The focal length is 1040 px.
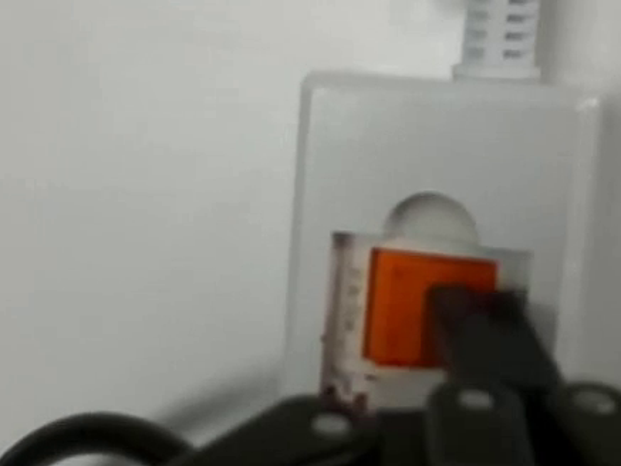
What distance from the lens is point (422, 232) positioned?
178 mm

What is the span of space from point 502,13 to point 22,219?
116mm

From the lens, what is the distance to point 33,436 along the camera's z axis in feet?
0.71

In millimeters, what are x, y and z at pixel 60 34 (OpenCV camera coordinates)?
(-54, -43, 224)

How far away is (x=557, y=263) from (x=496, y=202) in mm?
14

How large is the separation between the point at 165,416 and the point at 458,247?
0.09 metres

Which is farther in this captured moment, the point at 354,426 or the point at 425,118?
the point at 425,118

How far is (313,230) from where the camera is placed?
0.591ft

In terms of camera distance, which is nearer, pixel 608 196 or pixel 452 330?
pixel 452 330

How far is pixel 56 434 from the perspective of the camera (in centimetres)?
21.6

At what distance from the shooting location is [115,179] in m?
0.23

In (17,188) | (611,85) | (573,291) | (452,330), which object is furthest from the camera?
(17,188)

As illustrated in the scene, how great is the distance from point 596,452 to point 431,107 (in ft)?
0.24

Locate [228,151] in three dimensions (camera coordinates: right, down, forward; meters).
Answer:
(-0.017, -0.017, 0.217)

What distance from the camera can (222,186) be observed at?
21.8cm

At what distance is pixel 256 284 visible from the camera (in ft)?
0.72

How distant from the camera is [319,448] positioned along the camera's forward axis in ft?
0.38

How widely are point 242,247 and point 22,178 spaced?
54 mm

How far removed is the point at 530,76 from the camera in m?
0.18

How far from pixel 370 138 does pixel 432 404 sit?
6.2cm

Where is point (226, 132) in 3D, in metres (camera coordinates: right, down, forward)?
(-0.017, -0.021, 0.216)

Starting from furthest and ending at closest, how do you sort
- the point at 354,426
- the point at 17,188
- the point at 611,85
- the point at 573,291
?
the point at 17,188 → the point at 611,85 → the point at 573,291 → the point at 354,426

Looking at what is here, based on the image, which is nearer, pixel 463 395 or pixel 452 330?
pixel 463 395
